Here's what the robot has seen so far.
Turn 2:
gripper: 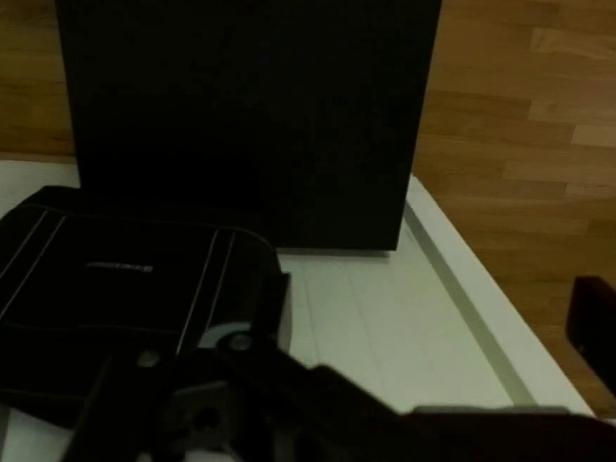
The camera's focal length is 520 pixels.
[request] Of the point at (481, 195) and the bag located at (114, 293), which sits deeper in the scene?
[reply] The point at (481, 195)
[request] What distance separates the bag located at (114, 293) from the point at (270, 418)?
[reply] 0.589 meters
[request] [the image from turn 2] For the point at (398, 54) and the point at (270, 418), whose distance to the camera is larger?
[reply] The point at (398, 54)
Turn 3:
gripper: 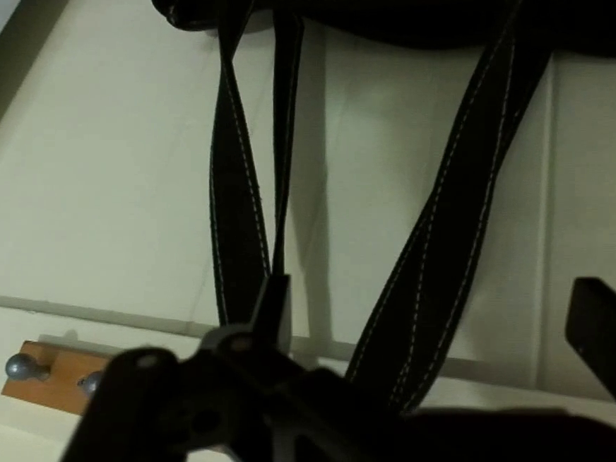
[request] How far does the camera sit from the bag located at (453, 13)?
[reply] 0.365 meters
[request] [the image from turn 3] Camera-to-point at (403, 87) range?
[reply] 0.422 meters
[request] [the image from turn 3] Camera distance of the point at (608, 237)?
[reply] 0.309 meters
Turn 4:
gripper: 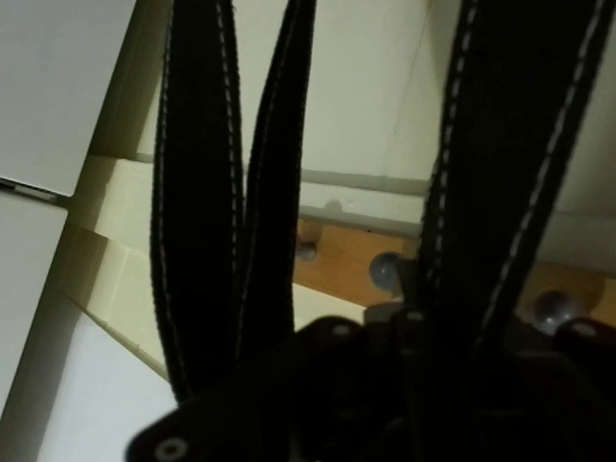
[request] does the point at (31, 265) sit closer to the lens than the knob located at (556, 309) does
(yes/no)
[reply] No
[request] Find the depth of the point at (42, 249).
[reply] 0.565 meters
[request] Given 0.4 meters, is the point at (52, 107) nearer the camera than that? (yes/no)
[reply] No
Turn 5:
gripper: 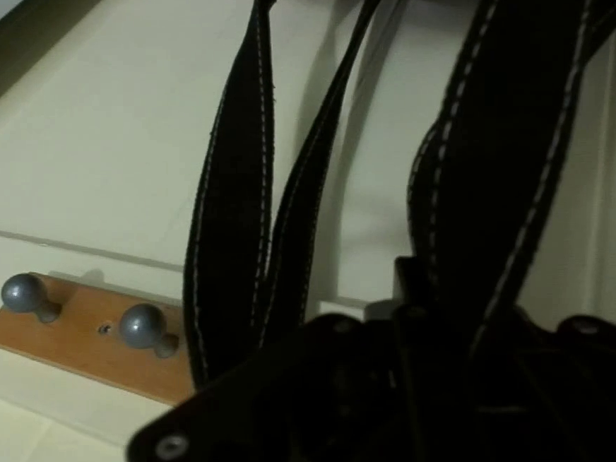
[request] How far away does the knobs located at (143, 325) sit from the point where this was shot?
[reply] 0.218 meters
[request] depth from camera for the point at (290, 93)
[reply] 0.376 meters
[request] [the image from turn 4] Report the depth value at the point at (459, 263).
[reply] 0.118 meters
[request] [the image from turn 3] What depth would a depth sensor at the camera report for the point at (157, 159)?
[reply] 0.501 meters
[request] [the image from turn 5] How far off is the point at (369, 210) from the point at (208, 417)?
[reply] 0.226 meters
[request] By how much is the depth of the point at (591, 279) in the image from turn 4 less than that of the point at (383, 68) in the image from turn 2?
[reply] 0.579 meters
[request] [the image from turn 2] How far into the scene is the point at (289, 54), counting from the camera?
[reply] 0.769 meters
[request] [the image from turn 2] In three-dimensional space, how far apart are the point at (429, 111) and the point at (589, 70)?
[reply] 0.446 meters
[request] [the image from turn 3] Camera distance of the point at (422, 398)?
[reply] 0.282 meters
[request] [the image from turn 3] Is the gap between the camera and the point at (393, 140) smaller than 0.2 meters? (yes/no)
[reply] No
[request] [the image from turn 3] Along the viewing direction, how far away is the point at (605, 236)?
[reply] 0.310 meters
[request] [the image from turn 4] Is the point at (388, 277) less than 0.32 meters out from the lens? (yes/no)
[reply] Yes
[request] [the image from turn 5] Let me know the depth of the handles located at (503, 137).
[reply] 0.114 meters
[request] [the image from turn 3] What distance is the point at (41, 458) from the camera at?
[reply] 0.407 meters
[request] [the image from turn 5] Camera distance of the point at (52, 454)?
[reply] 0.267 meters
